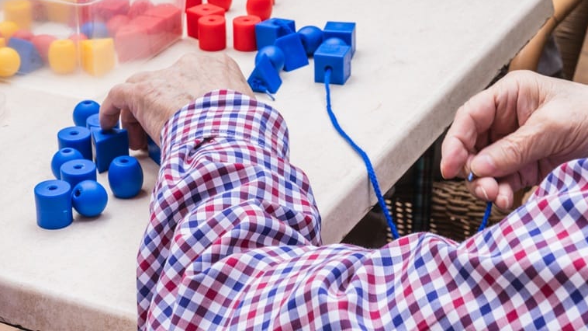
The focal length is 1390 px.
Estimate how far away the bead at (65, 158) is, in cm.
113.5
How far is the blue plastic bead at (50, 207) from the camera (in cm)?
96.7
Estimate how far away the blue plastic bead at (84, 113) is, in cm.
111.1
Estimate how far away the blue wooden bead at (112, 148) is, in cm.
116.5
